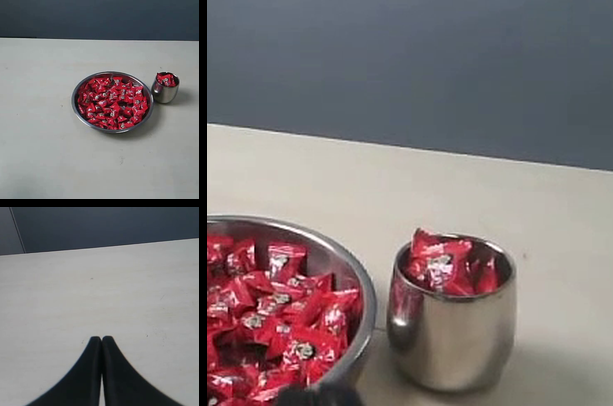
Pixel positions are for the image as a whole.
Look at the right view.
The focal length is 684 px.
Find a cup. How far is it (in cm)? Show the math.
Location: (451, 338)
Edge pixels: (389, 308), (515, 319)
Size in the image = √((515 − 389)² + (319 − 308)²) = 126 px
Real size ≈ 7.0 cm
Distance = focal length × real size ÷ size in the image = 684 × 7.0 ÷ 126 = 38.0 cm
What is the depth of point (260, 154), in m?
0.714
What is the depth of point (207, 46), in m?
1.095
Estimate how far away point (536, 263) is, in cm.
52.0
